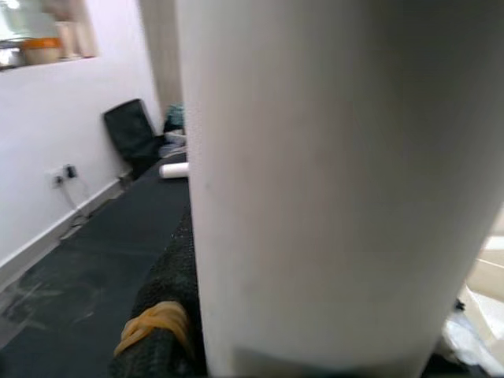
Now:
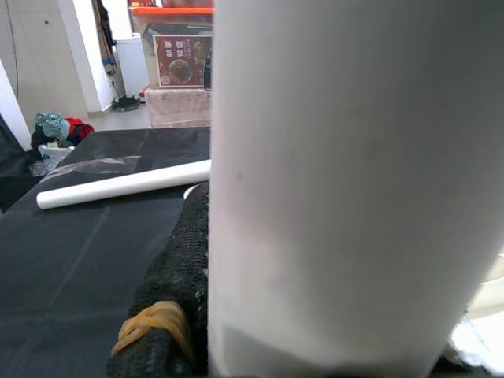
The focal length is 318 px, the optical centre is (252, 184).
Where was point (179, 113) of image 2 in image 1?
hidden
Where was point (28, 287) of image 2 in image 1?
[145, 232]
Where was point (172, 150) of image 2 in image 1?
hidden
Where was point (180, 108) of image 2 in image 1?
hidden
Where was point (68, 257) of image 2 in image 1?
[174, 216]
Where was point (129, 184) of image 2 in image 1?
hidden
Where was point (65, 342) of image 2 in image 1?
hidden
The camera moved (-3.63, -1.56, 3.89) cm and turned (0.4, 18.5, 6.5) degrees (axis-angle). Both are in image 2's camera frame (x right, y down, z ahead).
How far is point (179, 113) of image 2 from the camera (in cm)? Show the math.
In image 1: hidden, so can't triangulate
Depth by eye ≈ 127.1 cm
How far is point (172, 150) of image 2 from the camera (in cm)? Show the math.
In image 1: hidden, so can't triangulate
Depth by eye ≈ 67.1 cm
